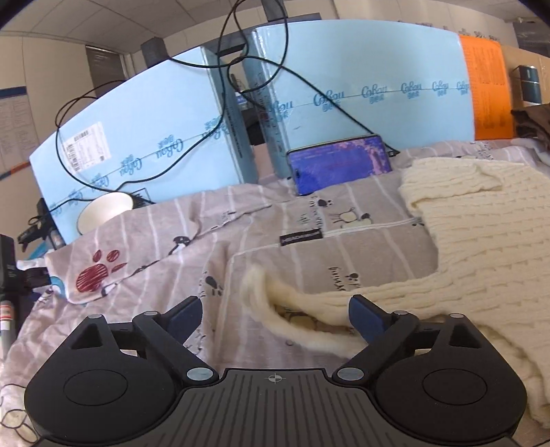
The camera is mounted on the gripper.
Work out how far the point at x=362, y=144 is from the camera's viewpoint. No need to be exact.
37 centimetres, roughly.
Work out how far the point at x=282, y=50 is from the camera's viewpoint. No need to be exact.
30 centimetres, roughly.
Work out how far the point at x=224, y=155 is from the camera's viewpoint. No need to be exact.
38 centimetres, roughly.
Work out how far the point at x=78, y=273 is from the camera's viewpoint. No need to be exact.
26 centimetres, roughly.
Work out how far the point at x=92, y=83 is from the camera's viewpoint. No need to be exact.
211 centimetres, roughly.
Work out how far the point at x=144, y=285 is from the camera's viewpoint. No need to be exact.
26 centimetres, roughly.
